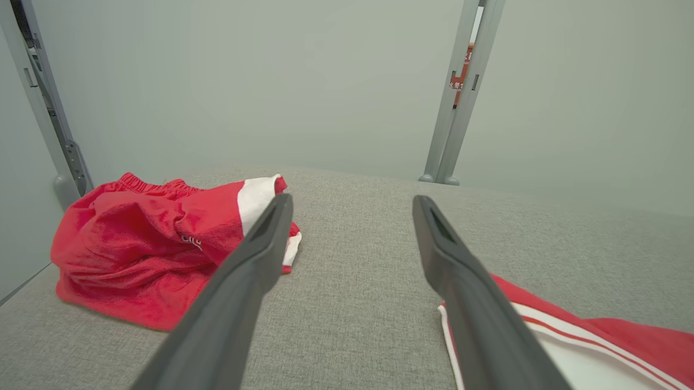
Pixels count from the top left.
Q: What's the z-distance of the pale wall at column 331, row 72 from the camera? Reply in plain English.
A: I'd estimate 65.4 centimeters.
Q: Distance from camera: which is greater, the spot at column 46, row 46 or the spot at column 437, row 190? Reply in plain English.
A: The farther one is the spot at column 46, row 46.
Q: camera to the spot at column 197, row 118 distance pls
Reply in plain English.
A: 72.4 centimeters, roughly.
